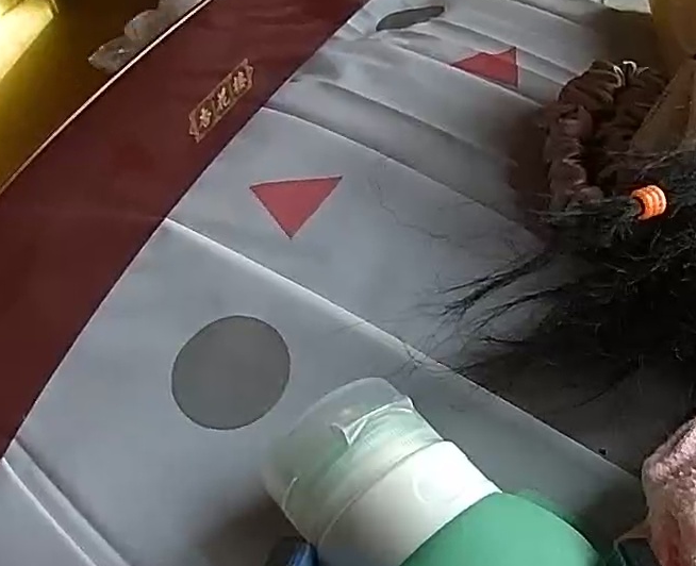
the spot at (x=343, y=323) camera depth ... 17 cm.
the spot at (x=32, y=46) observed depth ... 33 cm.
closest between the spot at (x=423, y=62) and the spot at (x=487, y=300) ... The spot at (x=487, y=300).
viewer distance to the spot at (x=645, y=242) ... 13 cm.
